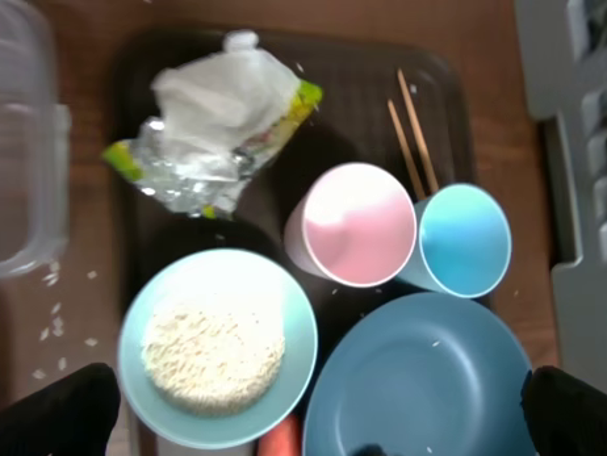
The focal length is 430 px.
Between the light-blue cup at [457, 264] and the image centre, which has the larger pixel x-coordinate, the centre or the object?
The object.
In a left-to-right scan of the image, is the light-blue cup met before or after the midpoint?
After.
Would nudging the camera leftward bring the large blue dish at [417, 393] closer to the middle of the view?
No.
